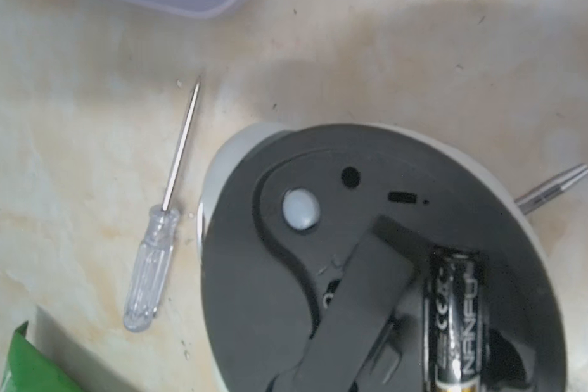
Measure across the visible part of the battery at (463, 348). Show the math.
True span ≈ 1.7 cm
Edges: (423, 348), (488, 348)
Span in pixels = 488 - 423 = 65 px
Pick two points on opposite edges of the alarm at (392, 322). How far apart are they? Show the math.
True span ≈ 11.1 cm
Edges: (202, 304), (565, 339)
Span in pixels = sqrt((565 - 202)^2 + (339 - 304)^2) = 365 px
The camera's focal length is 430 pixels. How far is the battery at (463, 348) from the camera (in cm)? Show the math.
Depth = focal length * true span / span in pixels = 430 * 1.7 / 65 = 11.2 cm
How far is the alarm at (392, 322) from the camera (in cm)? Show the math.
Depth = focal length * true span / span in pixels = 430 * 11.1 / 365 = 13.1 cm
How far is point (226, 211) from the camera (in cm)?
13.6
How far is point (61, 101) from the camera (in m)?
0.257
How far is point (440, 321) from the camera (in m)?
0.114
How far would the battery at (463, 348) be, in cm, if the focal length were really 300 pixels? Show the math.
Depth = focal length * true span / span in pixels = 300 * 1.7 / 65 = 7.8 cm
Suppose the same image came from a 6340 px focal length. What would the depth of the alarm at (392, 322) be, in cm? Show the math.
Depth = focal length * true span / span in pixels = 6340 * 11.1 / 365 = 192.8 cm
